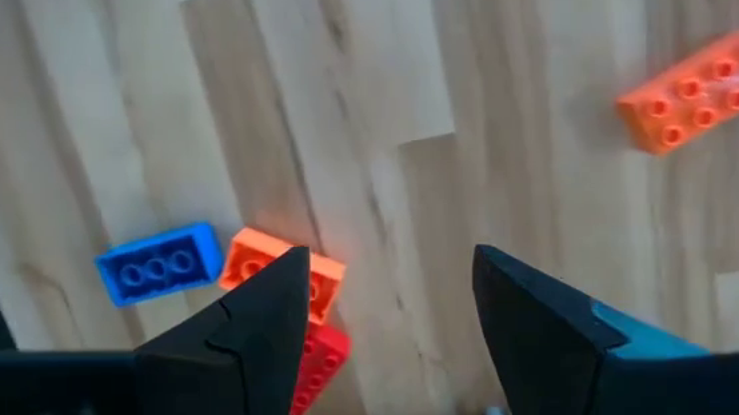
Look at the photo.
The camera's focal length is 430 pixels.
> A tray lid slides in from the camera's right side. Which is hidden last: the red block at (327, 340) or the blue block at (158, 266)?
the blue block
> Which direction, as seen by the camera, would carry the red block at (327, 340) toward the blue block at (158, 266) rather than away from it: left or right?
left
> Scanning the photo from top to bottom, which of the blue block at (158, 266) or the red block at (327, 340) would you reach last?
the red block
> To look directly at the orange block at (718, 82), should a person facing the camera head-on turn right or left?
left
